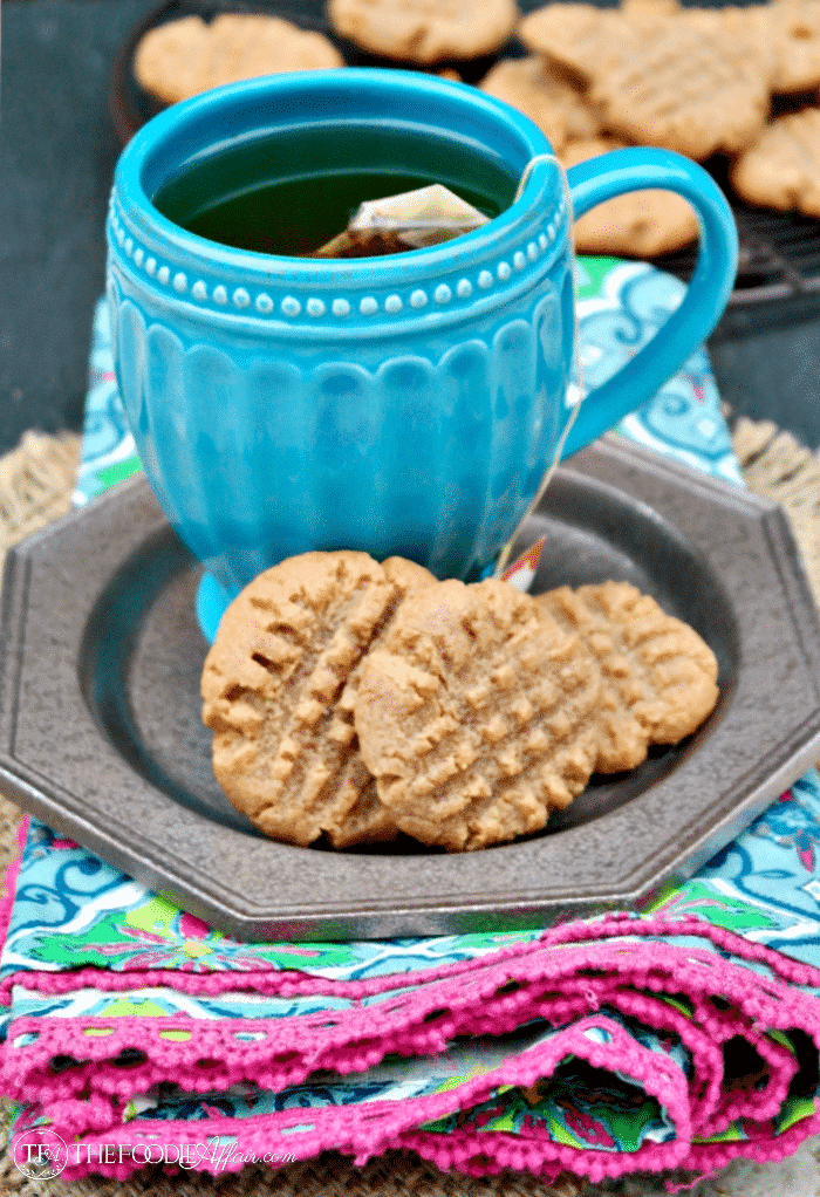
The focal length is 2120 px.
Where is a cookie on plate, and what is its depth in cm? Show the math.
Position in the image: (299, 693)
Edge pixels: (280, 839), (321, 554)
Span in pixels = √((321 - 280)² + (839 - 554)²) = 288 px
Real span ≈ 5.4 cm
Depth = focal length · real span / span in pixels = 2120 · 5.4 / 288 = 39.8 cm
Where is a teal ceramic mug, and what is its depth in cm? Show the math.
Position in the image: (366, 336)
Edge pixels: (116, 356), (733, 265)
Span in pixels = √((733 - 116)² + (356 - 265)²) = 624 px
Real span ≈ 11.9 cm
Depth = focal length · real span / span in pixels = 2120 · 11.9 / 624 = 40.4 cm
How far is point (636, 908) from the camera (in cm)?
38.1
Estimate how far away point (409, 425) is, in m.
0.394
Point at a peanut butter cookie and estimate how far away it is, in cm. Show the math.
Position in the image: (477, 716)
Edge pixels: (475, 848), (482, 582)
Span in pixels = √((482 - 475)² + (848 - 582)²) = 266 px
Real span ≈ 5.0 cm
Depth = focal length · real span / span in pixels = 2120 · 5.0 / 266 = 39.8 cm
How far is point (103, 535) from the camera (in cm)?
46.7
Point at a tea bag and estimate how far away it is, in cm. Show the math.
Position in the image: (404, 224)
Edge pixels: (312, 255), (483, 212)
Span in pixels = √((483 - 312)² + (255 - 212)²) = 176 px
Real span ≈ 3.4 cm
Depth = focal length · real span / span in pixels = 2120 · 3.4 / 176 = 41.0 cm
